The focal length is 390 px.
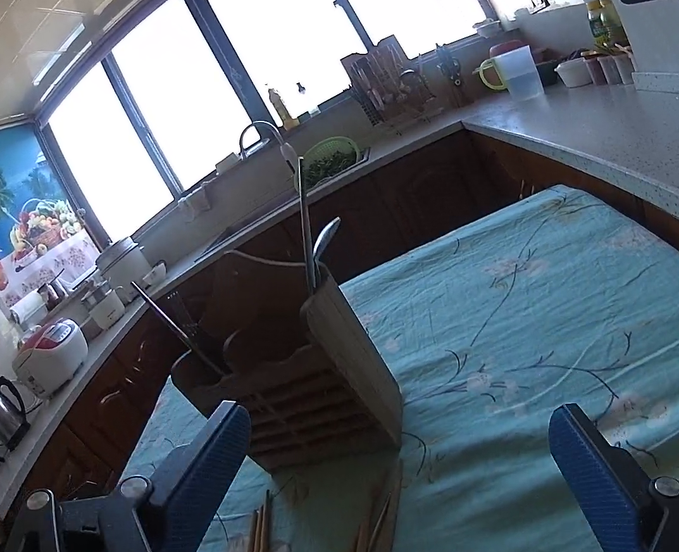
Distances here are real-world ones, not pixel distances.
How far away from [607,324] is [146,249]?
2.28 m

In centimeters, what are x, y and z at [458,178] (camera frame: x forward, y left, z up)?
(124.9, -39.5, 33.6)

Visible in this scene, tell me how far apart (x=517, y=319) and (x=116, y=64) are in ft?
8.23

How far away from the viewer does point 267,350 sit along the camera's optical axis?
0.952ft

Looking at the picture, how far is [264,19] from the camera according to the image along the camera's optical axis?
5.534 ft

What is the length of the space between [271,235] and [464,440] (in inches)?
48.06

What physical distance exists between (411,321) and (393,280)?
112 mm

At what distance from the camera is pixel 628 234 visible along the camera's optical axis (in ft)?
1.08

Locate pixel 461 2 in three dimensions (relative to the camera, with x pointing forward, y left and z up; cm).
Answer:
(153.9, -55.1, 139.1)

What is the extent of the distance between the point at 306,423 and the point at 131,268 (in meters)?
1.84

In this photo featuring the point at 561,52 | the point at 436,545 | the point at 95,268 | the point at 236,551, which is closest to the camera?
the point at 436,545

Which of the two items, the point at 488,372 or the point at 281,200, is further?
the point at 281,200

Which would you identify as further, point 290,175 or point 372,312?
point 290,175

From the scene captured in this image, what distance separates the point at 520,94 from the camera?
0.98 m

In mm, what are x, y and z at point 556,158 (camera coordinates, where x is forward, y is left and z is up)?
(532, -339, 194)

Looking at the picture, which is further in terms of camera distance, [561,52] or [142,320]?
[142,320]

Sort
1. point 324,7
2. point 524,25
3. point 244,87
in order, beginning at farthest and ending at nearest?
point 244,87 → point 324,7 → point 524,25

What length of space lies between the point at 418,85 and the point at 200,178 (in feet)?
4.24

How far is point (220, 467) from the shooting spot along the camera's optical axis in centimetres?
8.9

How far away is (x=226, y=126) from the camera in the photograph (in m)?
1.95

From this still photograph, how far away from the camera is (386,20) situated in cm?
164.3

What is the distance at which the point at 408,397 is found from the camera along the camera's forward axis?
0.33m

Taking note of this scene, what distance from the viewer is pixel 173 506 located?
0.216 ft
